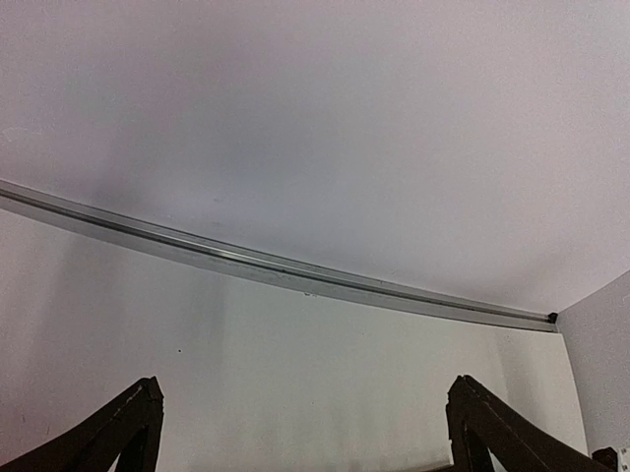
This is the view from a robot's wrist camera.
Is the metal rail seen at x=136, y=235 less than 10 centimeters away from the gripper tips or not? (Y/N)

N

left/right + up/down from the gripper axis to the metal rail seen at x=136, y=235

left: 17.2 centimeters, down: 5.0 centimeters

